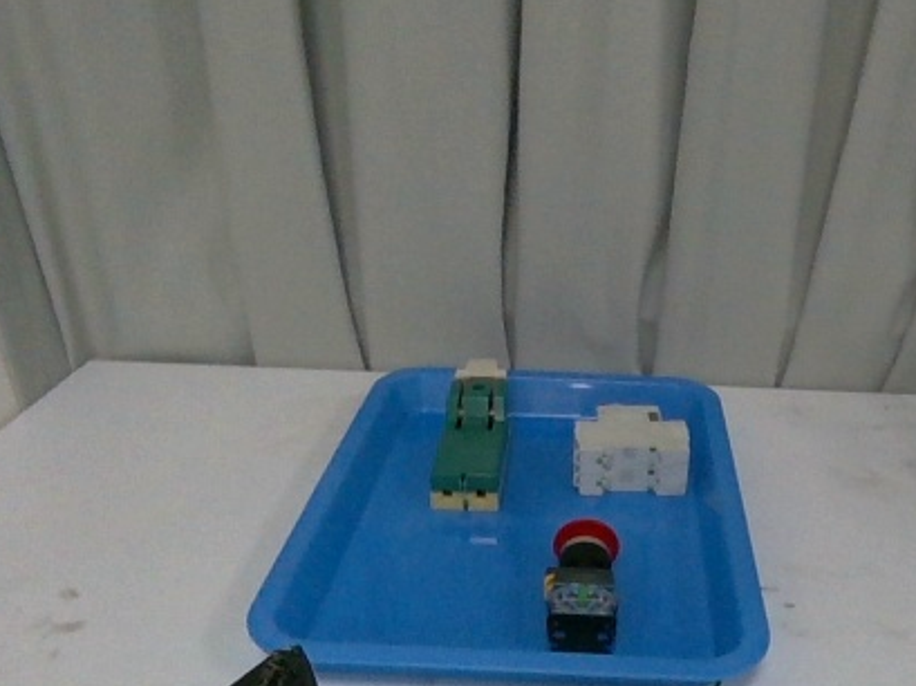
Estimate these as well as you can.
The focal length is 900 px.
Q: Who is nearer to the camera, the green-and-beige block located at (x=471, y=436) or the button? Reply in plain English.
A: The button, by the look of it.
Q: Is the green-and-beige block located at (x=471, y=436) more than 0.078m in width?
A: No
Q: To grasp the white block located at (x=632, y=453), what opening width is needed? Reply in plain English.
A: About 0.075m across.
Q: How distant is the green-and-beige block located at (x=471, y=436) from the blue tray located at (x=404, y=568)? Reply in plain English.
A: I get 0.114m.
